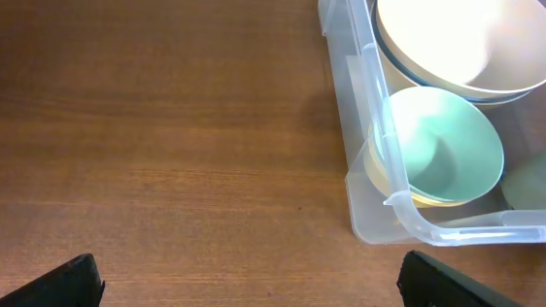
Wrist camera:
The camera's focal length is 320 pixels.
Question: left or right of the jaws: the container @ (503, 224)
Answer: Right.

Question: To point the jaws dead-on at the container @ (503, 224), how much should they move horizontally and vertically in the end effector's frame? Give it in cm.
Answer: 16.4 cm to the right, 5.6 cm down.

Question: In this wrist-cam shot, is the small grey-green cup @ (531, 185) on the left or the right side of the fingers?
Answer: Right.

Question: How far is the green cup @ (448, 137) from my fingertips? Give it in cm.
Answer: 32.1 cm.

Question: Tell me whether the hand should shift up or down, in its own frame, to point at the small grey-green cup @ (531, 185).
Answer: Down.

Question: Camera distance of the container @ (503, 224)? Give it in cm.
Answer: 20.4 cm.

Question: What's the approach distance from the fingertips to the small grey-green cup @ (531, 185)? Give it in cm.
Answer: 19.7 cm.

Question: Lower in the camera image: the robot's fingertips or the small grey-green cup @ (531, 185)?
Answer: The robot's fingertips.

